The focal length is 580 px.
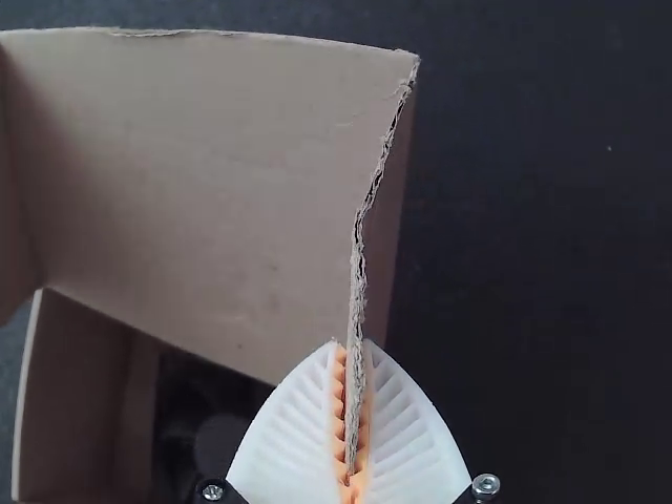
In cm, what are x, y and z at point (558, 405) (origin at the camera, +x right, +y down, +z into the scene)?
(10.5, 7.0, 26.0)

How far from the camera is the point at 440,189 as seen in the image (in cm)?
29.0

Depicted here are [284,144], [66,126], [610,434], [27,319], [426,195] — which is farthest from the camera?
[27,319]

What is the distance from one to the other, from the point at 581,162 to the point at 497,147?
46 mm

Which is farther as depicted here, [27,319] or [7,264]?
[27,319]

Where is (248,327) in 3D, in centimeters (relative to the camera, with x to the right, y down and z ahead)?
(-3.3, 2.2, 20.0)

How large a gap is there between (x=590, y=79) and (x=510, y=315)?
0.138 meters

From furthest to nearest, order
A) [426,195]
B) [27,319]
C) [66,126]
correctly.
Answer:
[27,319] → [426,195] → [66,126]

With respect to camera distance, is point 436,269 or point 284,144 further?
point 436,269

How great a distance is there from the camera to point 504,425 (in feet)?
0.872

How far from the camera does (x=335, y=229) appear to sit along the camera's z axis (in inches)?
6.90

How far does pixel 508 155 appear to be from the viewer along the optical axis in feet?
0.929

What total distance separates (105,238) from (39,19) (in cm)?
33.1

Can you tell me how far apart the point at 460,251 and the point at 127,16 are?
0.966 ft

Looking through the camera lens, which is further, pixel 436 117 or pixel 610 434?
pixel 436 117

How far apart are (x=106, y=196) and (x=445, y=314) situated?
168mm

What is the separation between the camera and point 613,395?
25.3 cm

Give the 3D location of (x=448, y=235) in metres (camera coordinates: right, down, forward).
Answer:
(0.052, -0.014, 0.286)

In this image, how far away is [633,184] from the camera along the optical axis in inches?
10.38

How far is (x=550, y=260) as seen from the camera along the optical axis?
271mm

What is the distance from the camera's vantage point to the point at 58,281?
233mm

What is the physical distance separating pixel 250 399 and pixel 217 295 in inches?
3.54

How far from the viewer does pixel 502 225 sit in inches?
11.01
